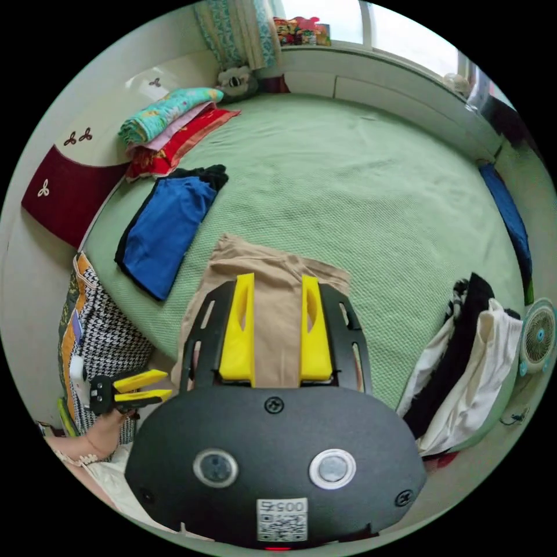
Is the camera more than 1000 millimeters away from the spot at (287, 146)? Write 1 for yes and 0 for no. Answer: 0
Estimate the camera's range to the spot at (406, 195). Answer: 320 millimeters.
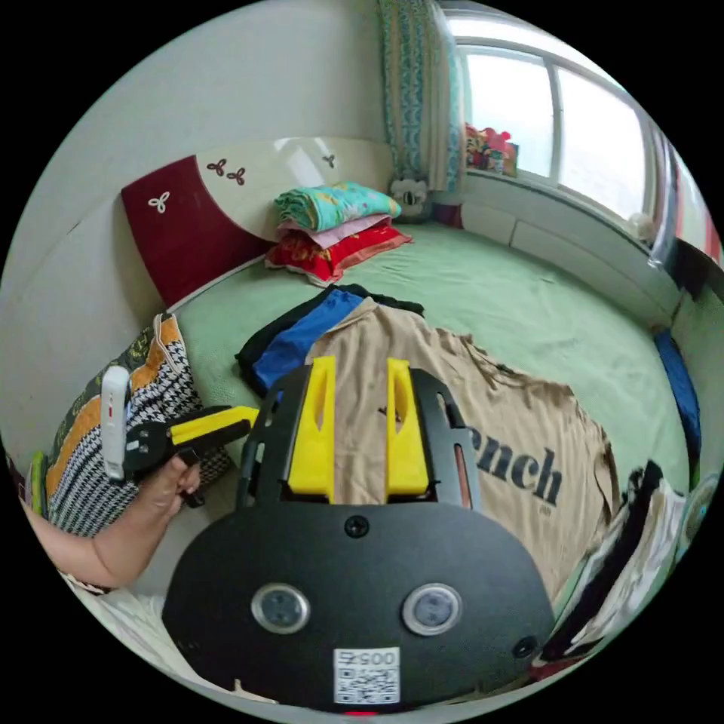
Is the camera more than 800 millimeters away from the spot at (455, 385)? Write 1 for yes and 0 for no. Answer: 0
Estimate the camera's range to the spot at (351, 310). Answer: 455 millimeters.
